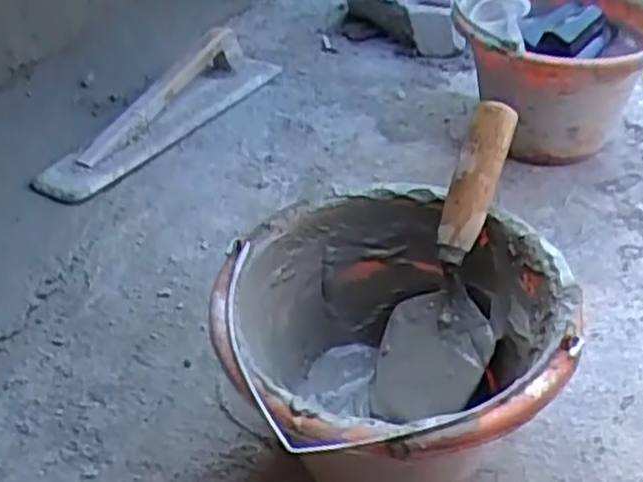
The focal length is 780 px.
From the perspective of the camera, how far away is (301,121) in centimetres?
106.2

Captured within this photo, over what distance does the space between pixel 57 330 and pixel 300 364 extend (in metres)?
0.264

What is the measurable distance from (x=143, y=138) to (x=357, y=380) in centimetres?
48.7

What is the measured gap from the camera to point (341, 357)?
2.220ft

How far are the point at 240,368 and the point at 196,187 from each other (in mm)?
476

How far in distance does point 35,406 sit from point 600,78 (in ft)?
2.111

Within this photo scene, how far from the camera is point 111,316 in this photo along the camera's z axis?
0.772 metres

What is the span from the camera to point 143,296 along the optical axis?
0.800 m

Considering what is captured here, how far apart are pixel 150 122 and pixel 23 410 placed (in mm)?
446

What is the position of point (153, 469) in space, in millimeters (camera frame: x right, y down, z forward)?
(-134, 182, 630)

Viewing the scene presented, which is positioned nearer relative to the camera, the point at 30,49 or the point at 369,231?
the point at 369,231

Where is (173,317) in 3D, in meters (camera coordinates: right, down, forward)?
(-0.146, 0.075, 0.777)

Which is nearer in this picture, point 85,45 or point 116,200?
point 116,200

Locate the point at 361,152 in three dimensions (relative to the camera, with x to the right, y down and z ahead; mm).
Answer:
(51, -113, 1000)

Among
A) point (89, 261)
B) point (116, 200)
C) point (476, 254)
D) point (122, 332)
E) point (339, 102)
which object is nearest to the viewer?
point (476, 254)

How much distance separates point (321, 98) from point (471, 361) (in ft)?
1.912

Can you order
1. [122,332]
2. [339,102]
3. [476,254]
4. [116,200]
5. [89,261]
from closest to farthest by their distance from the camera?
[476,254], [122,332], [89,261], [116,200], [339,102]

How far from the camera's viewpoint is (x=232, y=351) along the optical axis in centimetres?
50.6

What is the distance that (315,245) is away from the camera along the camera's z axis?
63.4cm

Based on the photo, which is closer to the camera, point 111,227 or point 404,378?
point 404,378

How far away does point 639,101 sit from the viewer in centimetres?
102.2

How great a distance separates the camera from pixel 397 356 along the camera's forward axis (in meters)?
0.636

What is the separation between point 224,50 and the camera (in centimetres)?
112.3
